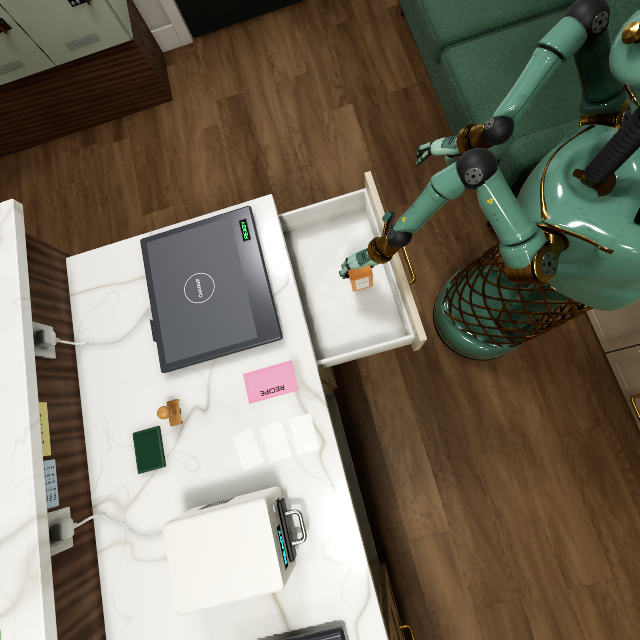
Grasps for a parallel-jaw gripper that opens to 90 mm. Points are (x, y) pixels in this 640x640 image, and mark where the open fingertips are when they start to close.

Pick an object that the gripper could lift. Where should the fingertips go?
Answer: [[132, 454], [166, 444]]

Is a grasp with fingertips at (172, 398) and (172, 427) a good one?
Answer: Yes

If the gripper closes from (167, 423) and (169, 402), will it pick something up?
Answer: Yes

